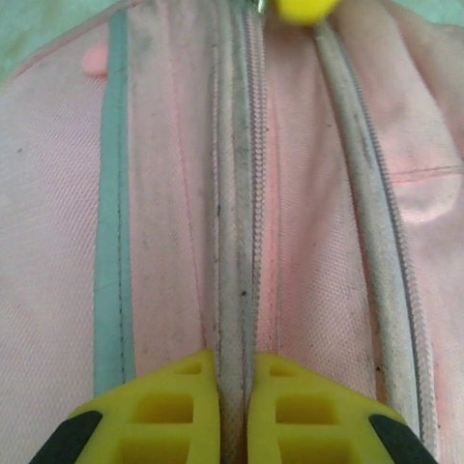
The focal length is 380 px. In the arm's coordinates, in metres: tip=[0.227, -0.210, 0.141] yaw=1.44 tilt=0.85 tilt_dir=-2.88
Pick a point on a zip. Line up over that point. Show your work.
Zip: at (236, 243)
Spot straight below the gripper: (262, 371)
Gap right in the picture: about 0.004 m
Gap up in the picture: about 0.030 m
Picture right, in the arm's axes = (cos(yaw), sin(yaw)) = (cos(1.44), sin(1.44)) = (0.130, 0.991)
Picture up, in the arm's axes = (-sin(yaw), cos(yaw)) = (-0.991, 0.130)
Move = gap right * picture right + gap up * picture up = 0.004 * (0.130, 0.991) + 0.030 * (-0.991, 0.130) = (-0.029, 0.008) m
New position = tip + move = (0.227, -0.210) + (-0.029, 0.008) = (0.198, -0.202) m
Length of the move = sqrt((-0.029)^2 + 0.008^2) = 0.030 m
Lined up before the move (within 0.02 m)? 0.030 >= 0.02, so no
